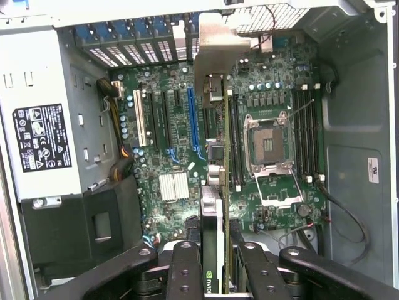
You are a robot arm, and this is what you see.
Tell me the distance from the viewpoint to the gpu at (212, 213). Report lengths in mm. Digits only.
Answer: 128
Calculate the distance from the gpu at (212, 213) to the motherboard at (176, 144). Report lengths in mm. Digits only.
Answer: 271
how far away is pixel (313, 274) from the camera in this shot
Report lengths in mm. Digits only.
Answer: 89
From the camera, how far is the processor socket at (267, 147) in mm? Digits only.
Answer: 395
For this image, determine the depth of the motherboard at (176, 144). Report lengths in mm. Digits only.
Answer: 393
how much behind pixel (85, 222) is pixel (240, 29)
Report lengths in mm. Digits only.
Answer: 79
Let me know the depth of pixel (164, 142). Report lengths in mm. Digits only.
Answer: 392
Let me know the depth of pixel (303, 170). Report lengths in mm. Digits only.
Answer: 398
